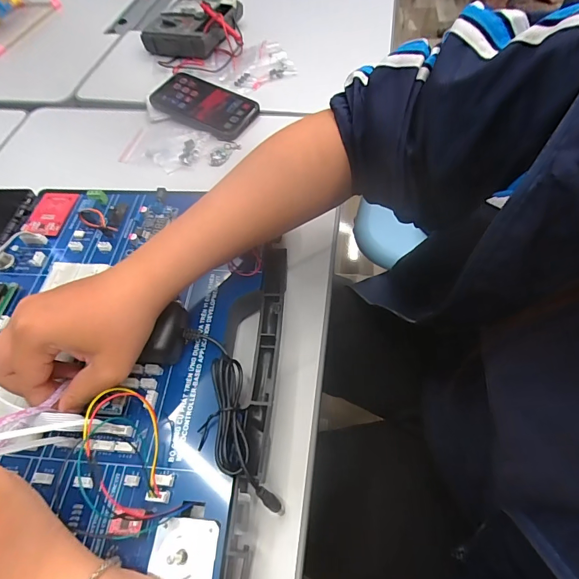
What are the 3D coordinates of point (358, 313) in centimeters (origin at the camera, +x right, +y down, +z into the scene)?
(9.3, 3.3, 51.1)

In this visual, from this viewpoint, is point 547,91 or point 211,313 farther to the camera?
point 211,313

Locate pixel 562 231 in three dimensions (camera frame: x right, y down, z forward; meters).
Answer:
(0.131, -0.028, 0.181)

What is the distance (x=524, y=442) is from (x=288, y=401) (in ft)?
0.581

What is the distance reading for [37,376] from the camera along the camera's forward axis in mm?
245

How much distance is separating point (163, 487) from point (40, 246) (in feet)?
0.909

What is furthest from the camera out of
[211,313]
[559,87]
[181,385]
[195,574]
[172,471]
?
[211,313]

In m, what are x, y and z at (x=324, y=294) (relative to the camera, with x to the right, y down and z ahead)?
(0.035, 0.005, 0.379)

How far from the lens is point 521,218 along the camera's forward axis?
192 mm

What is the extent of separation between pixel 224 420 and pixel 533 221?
23.0cm

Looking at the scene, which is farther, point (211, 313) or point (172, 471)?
point (211, 313)

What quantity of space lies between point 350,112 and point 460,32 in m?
0.086

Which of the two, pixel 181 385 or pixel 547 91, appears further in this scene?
pixel 181 385

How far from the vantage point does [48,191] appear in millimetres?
430

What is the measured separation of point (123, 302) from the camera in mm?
254

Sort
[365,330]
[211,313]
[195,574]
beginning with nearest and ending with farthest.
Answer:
[195,574] → [211,313] → [365,330]

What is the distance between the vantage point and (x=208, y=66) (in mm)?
606

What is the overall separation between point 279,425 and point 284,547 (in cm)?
8.6

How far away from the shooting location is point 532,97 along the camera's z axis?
20.0 centimetres

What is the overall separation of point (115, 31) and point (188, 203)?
535 millimetres

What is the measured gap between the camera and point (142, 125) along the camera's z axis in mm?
548

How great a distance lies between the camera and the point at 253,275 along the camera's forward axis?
356mm

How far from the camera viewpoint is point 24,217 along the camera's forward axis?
404 mm
